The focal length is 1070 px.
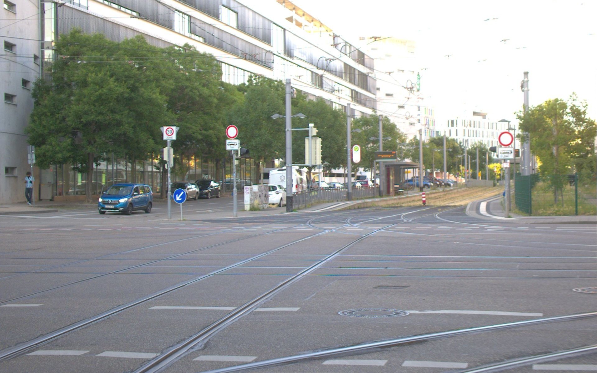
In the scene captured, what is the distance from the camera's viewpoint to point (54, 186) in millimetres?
70964

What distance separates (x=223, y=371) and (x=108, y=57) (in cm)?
5500

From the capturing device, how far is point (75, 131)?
64.1m

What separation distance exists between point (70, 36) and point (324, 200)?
23059 mm

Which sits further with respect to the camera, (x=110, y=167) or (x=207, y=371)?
(x=110, y=167)

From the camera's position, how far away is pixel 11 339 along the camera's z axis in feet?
34.6

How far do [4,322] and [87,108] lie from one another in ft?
168

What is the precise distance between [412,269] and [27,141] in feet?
160

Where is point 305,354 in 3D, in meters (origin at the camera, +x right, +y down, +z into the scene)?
(0.08, 1.54, 9.64)

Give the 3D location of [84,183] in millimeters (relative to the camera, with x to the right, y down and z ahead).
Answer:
(-14771, 76, 74169)

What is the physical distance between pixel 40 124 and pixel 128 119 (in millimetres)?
5477

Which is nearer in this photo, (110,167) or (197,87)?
(110,167)

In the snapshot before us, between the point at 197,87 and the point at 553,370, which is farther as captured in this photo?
the point at 197,87

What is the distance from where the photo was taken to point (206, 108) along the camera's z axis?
255 feet

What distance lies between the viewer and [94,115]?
202ft

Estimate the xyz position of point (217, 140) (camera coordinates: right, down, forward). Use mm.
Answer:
(-5766, -3015, 77365)

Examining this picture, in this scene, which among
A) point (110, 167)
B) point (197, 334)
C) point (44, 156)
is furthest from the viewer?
point (110, 167)

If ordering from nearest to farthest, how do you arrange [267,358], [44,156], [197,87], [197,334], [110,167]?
[267,358] → [197,334] → [44,156] → [110,167] → [197,87]

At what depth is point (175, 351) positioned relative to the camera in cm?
987

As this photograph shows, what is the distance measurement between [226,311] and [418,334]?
293cm

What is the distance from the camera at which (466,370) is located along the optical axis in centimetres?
892

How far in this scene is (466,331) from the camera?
36.6ft

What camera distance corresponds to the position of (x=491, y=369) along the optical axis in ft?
29.5
